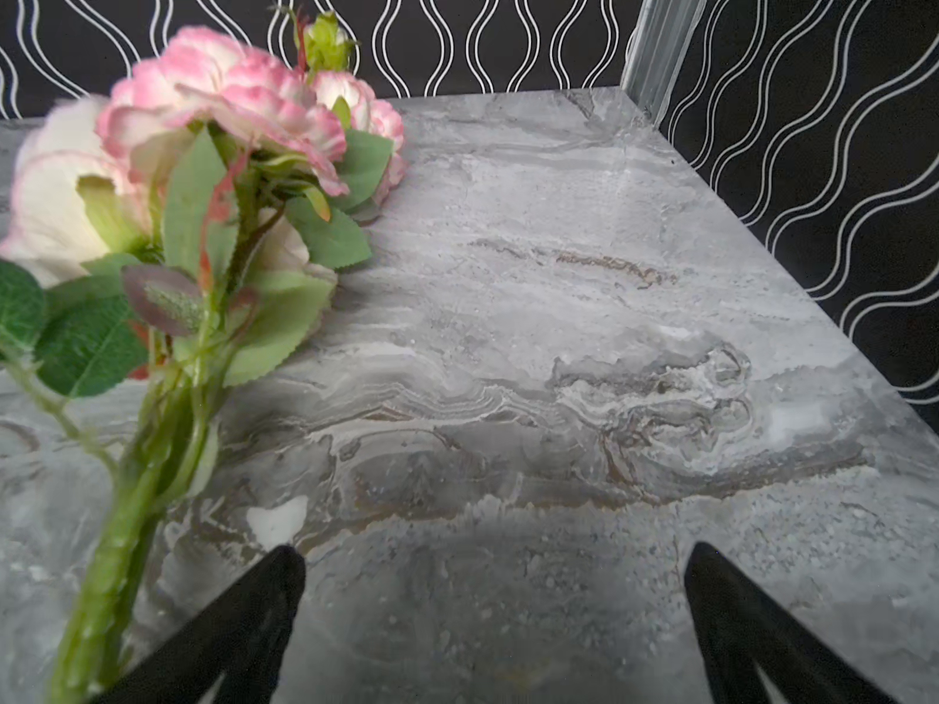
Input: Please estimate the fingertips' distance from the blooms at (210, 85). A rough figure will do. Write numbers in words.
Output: Seventeen centimetres
